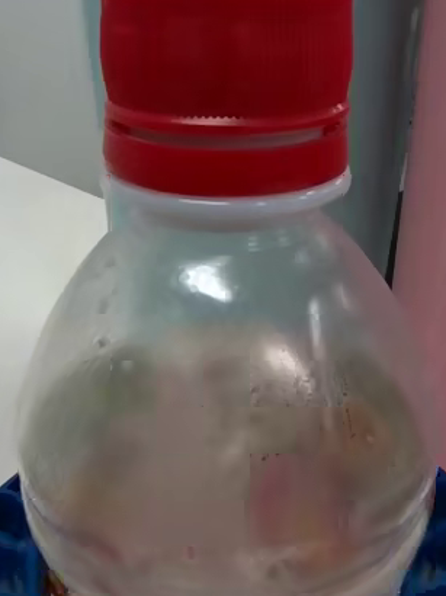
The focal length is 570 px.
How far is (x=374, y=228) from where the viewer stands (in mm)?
253

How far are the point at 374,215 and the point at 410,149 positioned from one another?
0.050m

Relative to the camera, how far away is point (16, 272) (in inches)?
17.97

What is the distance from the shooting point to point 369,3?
20.0 cm

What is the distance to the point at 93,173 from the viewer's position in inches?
62.28

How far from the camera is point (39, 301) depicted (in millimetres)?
416

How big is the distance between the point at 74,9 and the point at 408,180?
1.415 metres

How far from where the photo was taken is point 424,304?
7.87 inches

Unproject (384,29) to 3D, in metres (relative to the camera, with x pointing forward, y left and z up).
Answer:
(0.208, -0.060, 0.100)

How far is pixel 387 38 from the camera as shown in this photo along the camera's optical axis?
0.210 m

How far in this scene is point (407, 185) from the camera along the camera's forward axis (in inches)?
8.16

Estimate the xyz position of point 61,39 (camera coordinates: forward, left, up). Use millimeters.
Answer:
(1378, 400, 639)

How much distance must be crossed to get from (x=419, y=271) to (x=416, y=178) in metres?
0.032

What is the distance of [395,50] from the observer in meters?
0.215

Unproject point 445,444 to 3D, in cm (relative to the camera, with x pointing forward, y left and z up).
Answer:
(20.8, -8.0, -5.3)
